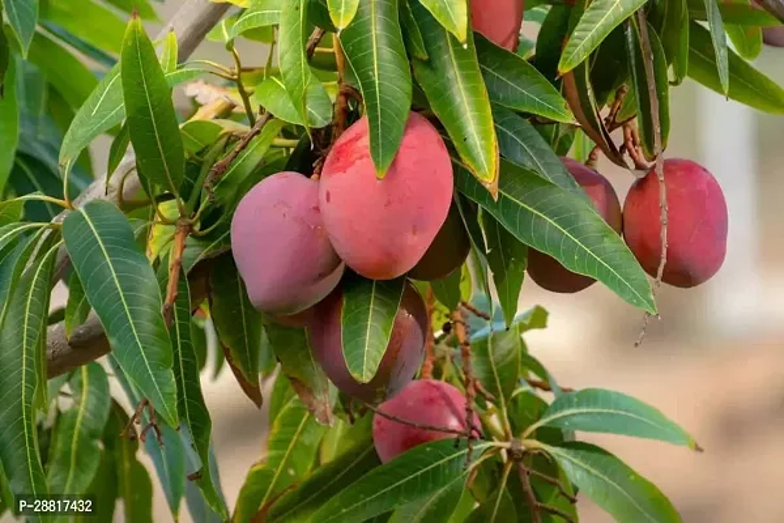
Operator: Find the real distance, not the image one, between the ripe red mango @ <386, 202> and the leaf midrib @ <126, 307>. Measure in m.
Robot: Roughly 0.194 m.
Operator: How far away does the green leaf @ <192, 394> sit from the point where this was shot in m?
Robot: It's 1.100 m away.
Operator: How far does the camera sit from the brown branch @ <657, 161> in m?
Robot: 1.066 m, roughly.
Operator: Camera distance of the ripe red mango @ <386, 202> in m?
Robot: 0.974 m, roughly.
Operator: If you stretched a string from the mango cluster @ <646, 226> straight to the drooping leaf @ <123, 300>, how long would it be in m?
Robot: That's roughly 0.356 m.
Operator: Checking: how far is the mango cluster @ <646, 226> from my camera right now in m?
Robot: The depth is 1.089 m.
